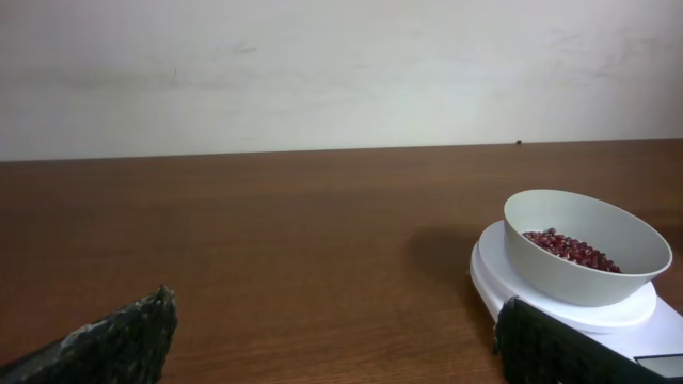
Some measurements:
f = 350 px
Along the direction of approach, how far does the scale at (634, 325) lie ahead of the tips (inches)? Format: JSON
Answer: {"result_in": 5.0}
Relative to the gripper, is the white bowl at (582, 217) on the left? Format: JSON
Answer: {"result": false}
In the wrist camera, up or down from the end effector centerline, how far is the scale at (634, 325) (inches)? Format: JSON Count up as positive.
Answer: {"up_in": -5.6}
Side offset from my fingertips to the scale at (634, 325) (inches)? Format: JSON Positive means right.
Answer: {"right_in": 9.1}
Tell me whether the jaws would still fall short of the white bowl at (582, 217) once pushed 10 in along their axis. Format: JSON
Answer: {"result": false}
